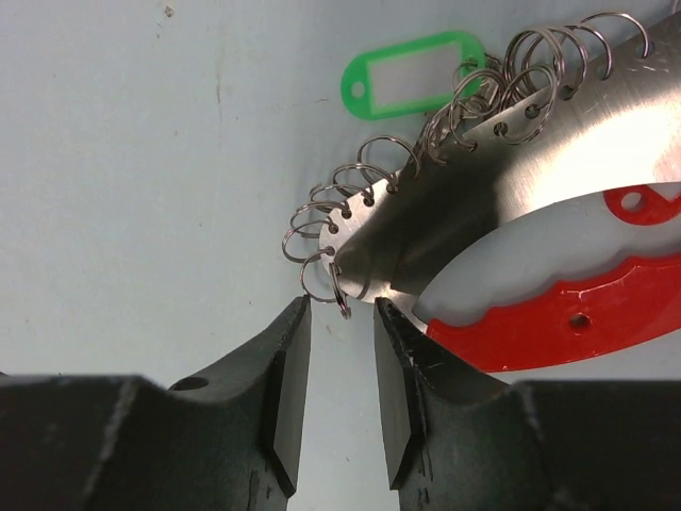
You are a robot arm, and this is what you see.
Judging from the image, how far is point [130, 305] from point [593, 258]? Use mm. roughly 219 millimeters
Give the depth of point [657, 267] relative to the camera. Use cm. roughly 13.0 centimeters
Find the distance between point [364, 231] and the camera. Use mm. roughly 159 millimeters
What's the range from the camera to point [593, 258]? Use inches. roughly 5.4 inches
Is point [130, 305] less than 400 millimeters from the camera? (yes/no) yes
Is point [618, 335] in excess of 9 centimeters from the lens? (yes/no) yes
